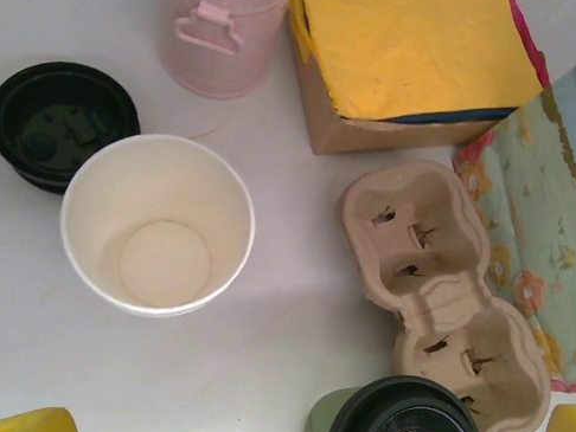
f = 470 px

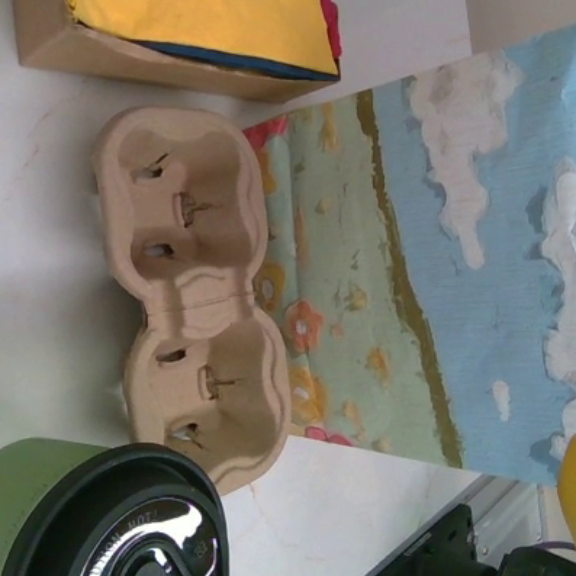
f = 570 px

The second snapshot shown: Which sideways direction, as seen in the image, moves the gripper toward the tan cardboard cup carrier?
left

